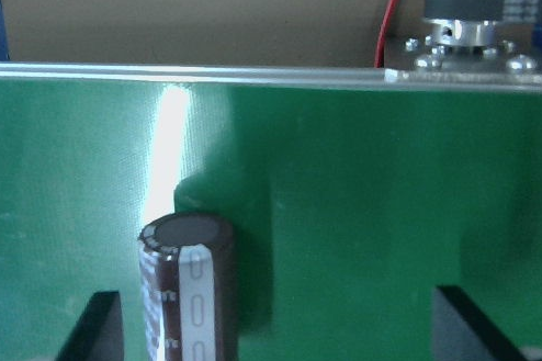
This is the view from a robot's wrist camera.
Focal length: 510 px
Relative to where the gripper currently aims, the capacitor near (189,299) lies 2.6 cm left and 0.4 cm up.
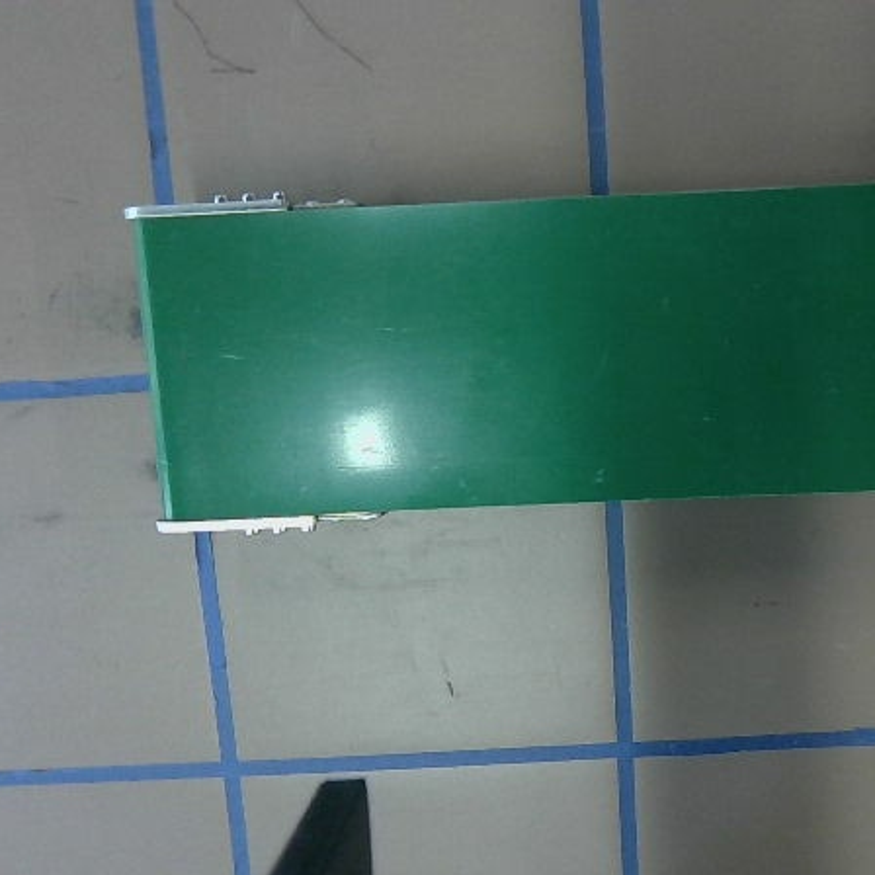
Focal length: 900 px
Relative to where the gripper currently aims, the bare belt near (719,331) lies 6.1 cm right and 9.6 cm up.
